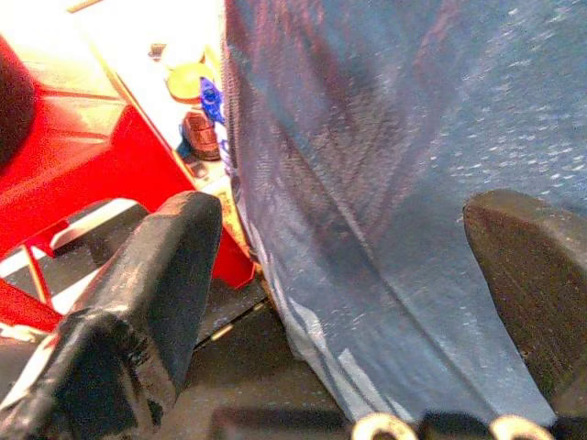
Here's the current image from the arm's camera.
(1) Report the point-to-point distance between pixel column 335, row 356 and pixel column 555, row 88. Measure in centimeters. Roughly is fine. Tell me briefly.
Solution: Best guess: 32 cm.
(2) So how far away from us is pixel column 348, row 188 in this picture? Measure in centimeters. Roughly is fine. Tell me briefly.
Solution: About 24 cm.
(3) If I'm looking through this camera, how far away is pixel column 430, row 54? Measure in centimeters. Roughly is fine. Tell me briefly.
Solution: Estimated at 14 cm.
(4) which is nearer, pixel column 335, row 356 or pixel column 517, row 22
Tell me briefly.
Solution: I'd say pixel column 517, row 22.
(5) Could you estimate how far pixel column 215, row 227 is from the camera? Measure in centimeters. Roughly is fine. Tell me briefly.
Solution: The camera is 9 cm from pixel column 215, row 227.
